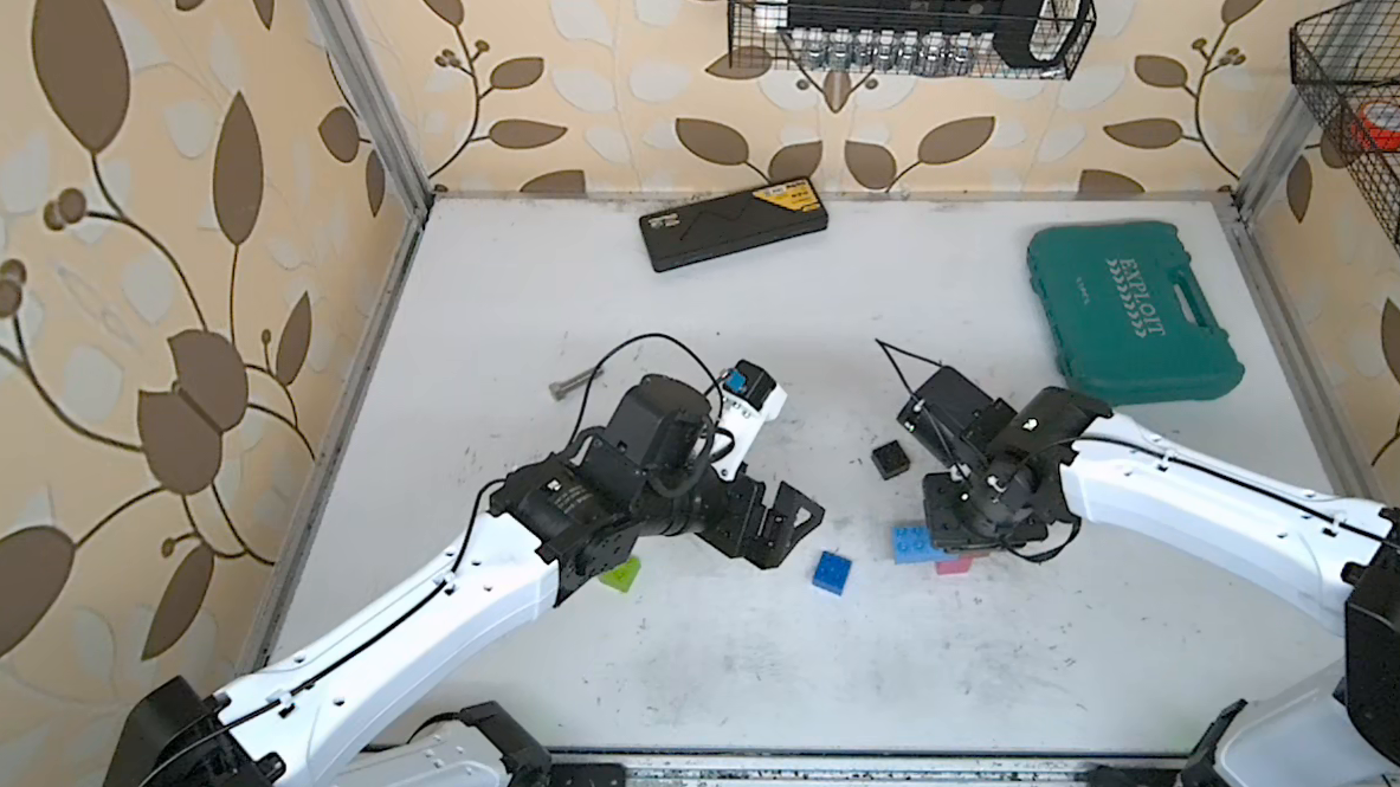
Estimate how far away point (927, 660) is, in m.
0.845
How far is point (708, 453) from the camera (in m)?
0.724
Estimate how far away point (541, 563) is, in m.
0.531
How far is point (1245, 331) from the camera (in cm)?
108.1
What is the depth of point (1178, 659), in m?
0.848
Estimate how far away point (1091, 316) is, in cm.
104.1
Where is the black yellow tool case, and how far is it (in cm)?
(696, 230), 116.9 cm
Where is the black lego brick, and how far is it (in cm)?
(889, 462), 95.0 cm
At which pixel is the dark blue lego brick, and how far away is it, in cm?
(830, 572), 87.8 cm
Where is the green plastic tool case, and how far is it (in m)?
(1127, 309), 1.040 m
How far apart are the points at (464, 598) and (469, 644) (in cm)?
2.8
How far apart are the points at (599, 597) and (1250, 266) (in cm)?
93.4
